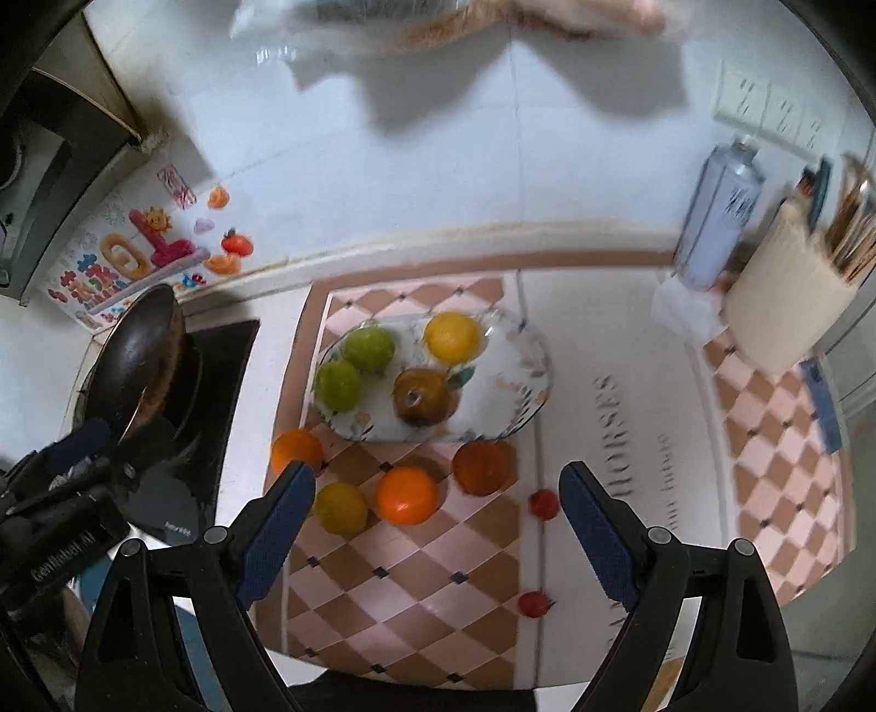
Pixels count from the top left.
> If the robot exchanged the positions of the pale green round fruit at (369, 347) and the small red fruit at (542, 503), would the small red fruit at (542, 503) appear on the left or right of the pale green round fruit at (369, 347)?
Left
> Suppose the camera were aimed squarely at the pale green round fruit at (369, 347). Which way, right or left, should it pan to center the small red fruit at (542, 503)?
Right
